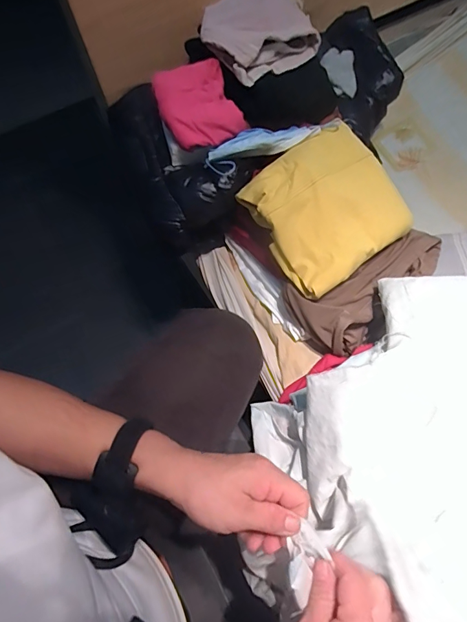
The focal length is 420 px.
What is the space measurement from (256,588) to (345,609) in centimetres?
17.4

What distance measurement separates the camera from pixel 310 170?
1.855 ft

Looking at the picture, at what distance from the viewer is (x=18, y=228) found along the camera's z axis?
1463mm

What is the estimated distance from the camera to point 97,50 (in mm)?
652

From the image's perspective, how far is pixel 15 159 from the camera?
132.7 cm

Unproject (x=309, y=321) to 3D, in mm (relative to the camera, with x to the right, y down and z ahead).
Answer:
(106, 14, 580)

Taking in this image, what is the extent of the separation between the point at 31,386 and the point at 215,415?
0.20 meters

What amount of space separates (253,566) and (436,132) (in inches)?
33.06

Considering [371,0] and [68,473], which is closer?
[68,473]

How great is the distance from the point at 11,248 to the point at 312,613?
1.52 m

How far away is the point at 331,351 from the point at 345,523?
23.0cm

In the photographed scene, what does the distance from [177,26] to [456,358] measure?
2.267 feet

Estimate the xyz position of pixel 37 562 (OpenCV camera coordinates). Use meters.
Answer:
(-0.109, 0.140, 0.241)

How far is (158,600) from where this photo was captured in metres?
0.39

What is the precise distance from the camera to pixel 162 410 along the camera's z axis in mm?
487

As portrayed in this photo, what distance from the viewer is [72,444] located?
0.36m

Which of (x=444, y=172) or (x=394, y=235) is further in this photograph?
(x=444, y=172)

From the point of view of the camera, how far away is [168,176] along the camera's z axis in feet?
2.02

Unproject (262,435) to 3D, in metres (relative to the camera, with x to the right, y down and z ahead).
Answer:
(0.038, 0.159, 0.545)

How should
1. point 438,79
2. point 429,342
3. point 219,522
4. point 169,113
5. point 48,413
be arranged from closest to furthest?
point 219,522 → point 48,413 → point 429,342 → point 169,113 → point 438,79

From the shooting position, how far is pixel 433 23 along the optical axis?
99.1cm

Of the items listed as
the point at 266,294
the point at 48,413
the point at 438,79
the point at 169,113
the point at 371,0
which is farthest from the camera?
the point at 438,79

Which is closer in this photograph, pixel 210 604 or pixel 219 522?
pixel 219 522
